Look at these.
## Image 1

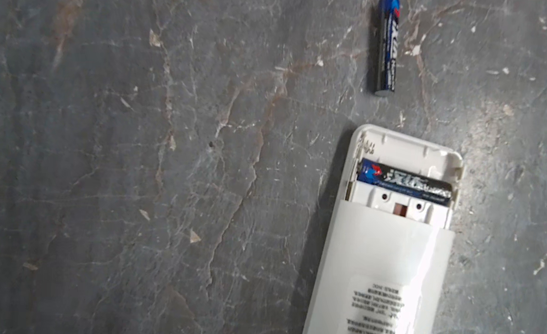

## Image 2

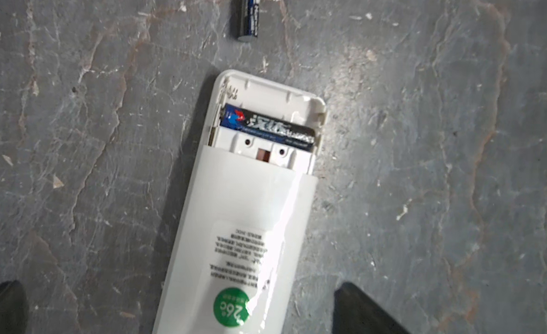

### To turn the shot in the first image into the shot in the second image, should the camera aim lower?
Yes

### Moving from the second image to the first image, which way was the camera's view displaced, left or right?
Left

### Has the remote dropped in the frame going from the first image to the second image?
No

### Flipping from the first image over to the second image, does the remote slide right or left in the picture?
Left

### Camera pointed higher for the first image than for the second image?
Yes

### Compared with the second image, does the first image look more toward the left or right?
Left

